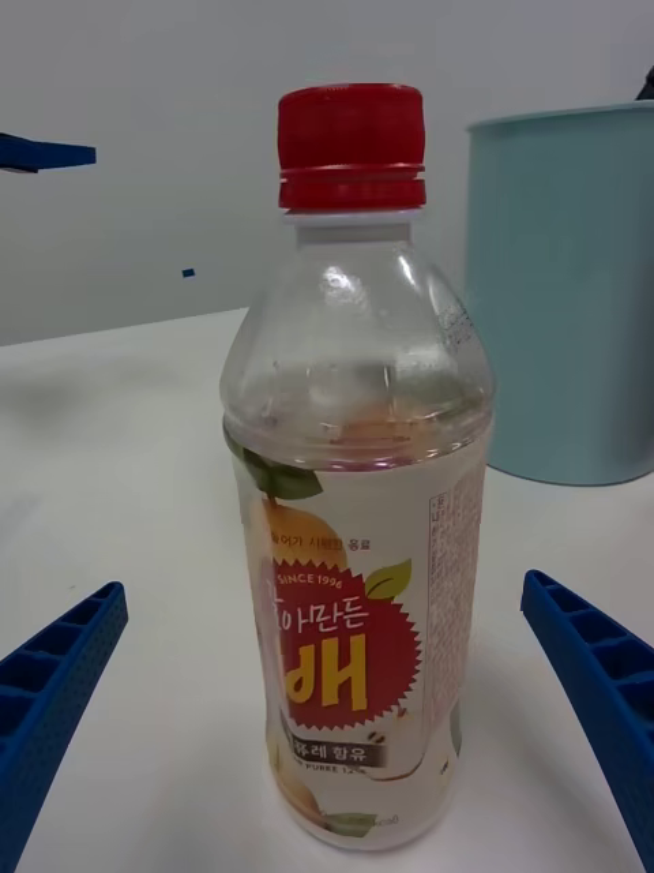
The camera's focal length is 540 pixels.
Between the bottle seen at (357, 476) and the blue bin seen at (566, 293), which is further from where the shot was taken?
blue bin
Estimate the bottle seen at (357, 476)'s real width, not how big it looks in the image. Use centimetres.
6.0
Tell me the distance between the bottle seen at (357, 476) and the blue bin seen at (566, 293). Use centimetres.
25.8
